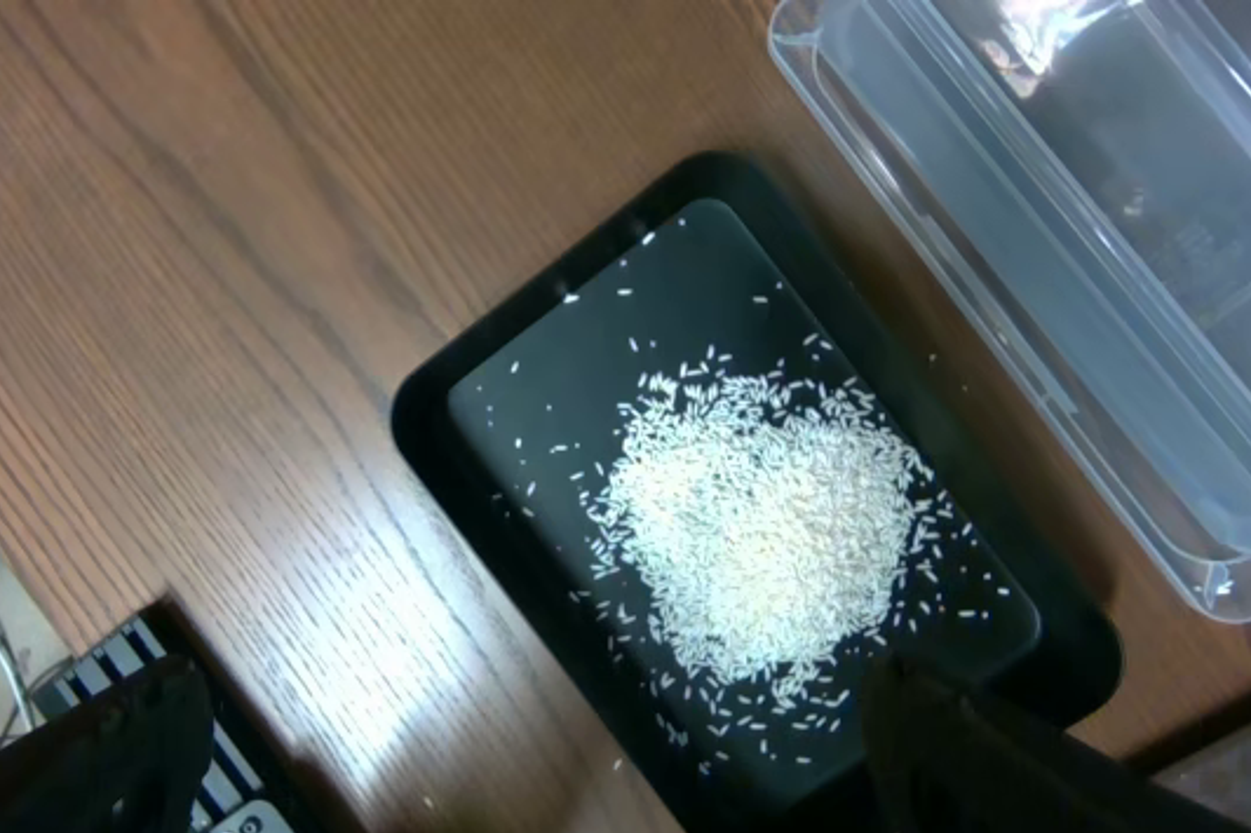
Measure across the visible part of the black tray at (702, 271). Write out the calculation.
True span ≈ 20.3 cm
Opposite edges: (571, 674), (935, 400)
Span in pixels = √((935 - 571)² + (674 - 400)²) = 456 px
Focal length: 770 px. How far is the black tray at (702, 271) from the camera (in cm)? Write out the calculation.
Depth = focal length × true span / span in pixels = 770 × 20.3 / 456 = 34.3 cm
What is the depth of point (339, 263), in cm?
36.5
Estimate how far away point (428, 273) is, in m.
0.360
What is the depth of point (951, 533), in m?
0.337
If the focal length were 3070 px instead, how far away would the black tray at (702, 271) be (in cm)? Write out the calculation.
Depth = focal length × true span / span in pixels = 3070 × 20.3 / 456 = 136.7 cm
